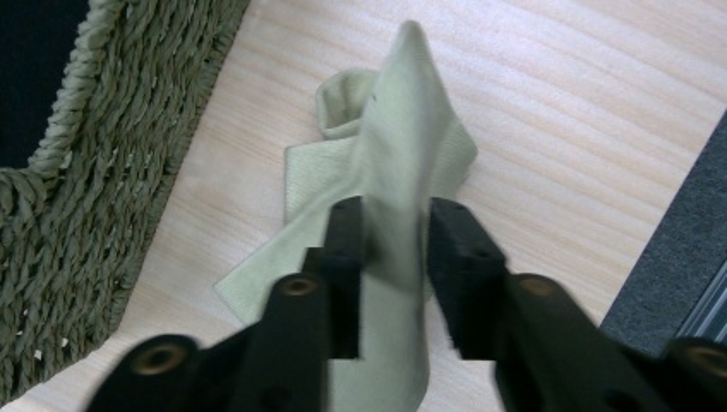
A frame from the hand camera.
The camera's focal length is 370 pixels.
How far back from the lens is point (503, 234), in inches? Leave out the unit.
6.3
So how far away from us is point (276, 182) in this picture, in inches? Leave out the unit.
6.5
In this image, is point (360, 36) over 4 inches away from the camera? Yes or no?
yes
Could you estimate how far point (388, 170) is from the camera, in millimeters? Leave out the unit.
116
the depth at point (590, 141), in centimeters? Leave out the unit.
15.4
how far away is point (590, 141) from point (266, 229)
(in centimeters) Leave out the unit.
14.3
